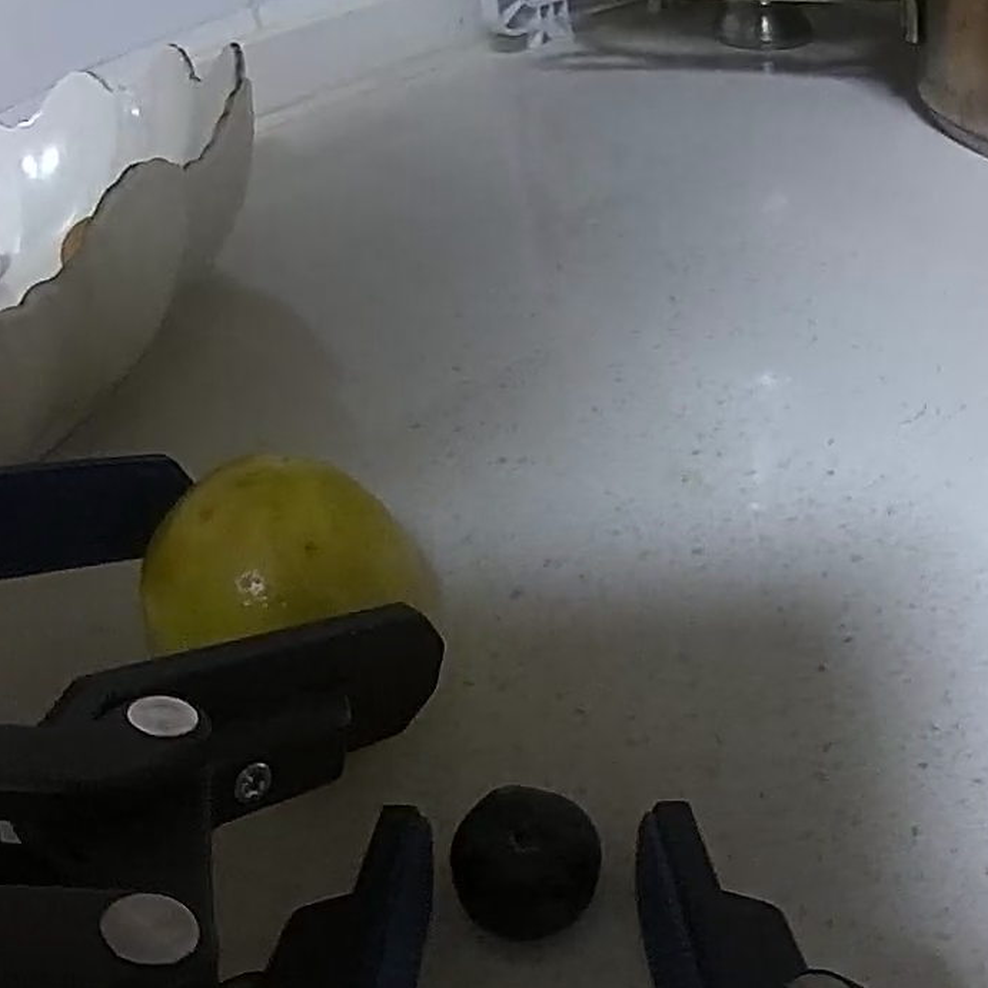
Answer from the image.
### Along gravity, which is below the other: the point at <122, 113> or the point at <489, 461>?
The point at <489, 461>

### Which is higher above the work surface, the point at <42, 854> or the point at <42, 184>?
The point at <42, 854>

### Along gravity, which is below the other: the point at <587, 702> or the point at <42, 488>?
The point at <587, 702>

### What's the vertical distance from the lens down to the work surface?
Roughly 12.6 centimeters

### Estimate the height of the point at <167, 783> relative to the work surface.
Roughly 6.4 centimeters

